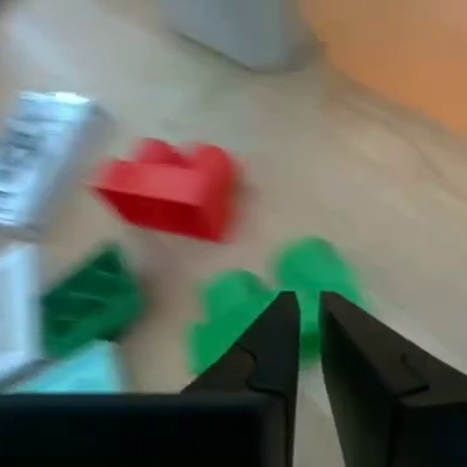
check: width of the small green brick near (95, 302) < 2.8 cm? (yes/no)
No
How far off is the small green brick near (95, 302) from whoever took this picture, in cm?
Approximately 18.1 cm
